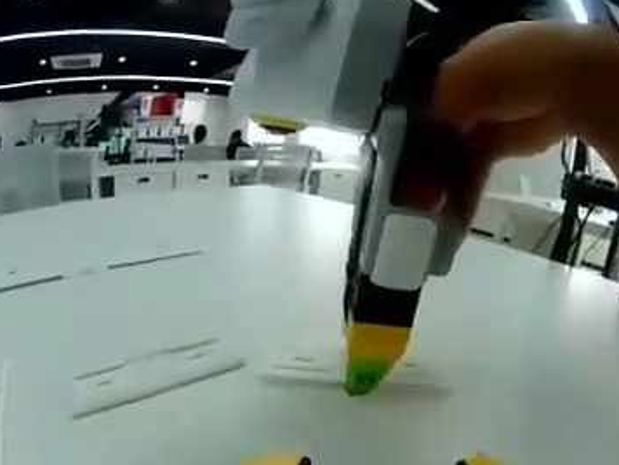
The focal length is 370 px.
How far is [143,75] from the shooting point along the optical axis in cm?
534.0

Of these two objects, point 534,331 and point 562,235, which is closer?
point 534,331

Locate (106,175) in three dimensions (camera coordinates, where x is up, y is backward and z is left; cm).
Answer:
(37.6, -192.9, 121.5)

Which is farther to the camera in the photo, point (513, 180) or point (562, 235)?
point (513, 180)

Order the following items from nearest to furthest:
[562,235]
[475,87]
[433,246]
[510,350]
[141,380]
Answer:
[475,87], [433,246], [141,380], [510,350], [562,235]

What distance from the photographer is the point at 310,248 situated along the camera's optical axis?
469mm

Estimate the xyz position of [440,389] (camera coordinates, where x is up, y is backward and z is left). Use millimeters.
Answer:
(-90, -188, -75)

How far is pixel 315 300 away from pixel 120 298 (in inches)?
6.86

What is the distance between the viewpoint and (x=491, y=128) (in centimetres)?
12.4

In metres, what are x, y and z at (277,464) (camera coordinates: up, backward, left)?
(-0.065, -0.090, 0.012)

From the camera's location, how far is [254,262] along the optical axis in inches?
15.74

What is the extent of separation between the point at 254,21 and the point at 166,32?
5.094 metres

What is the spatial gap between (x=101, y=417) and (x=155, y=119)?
579.7 cm

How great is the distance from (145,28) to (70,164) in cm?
341.7

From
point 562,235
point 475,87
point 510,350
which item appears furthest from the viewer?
point 562,235

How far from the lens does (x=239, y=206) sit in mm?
757

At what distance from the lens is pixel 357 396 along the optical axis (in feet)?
0.598

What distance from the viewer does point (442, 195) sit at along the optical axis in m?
0.123

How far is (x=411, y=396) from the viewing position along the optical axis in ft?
0.595

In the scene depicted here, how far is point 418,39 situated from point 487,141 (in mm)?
48

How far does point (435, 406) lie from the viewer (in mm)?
171

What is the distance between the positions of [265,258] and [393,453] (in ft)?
0.985

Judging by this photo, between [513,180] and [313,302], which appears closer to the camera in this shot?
[313,302]
